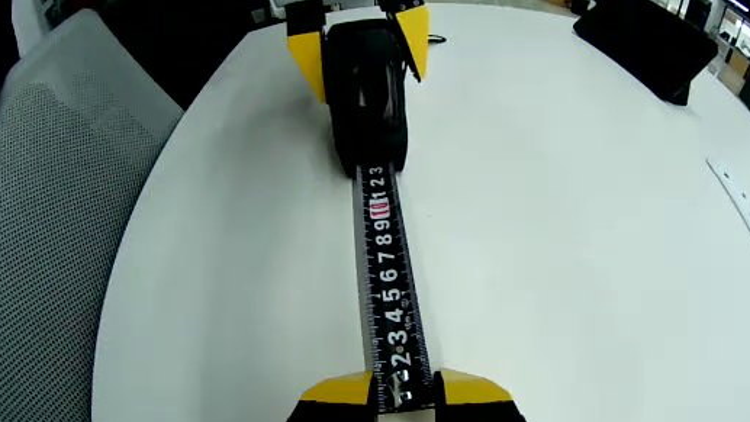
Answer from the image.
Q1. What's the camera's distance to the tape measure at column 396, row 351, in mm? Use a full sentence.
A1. The tape measure at column 396, row 351 has a depth from the camera of 121 millimetres.

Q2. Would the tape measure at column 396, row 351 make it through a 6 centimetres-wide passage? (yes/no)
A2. yes

